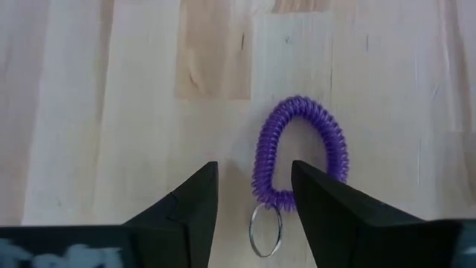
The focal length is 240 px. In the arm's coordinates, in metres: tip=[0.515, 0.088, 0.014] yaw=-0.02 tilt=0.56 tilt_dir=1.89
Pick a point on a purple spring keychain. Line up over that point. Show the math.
Purple spring keychain: pixel (298, 145)
Going straight down, the gripper lands at: (262, 174)
Error right in the picture ≈ 0.018 m
Error up in the picture ≈ 0.015 m
Picture right, in the arm's axes = (cos(yaw), sin(yaw)) = (cos(-0.02), sin(-0.02)) = (1.000, -0.020)
Picture up, in the arm's axes = (-sin(yaw), cos(yaw)) = (0.020, 1.000)
Move = error right · picture right + error up · picture up = 0.018 · (1.000, -0.020) + 0.015 · (0.020, 1.000) = (0.018, 0.015) m
Goal = tip + move = (0.515, 0.088) + (0.018, 0.015) = (0.533, 0.103) m
Distance to move = √(0.018² + 0.015²) = 0.023 m
Lined up before moving (within 0.02 m)? 0.023 ≥ 0.02, so no
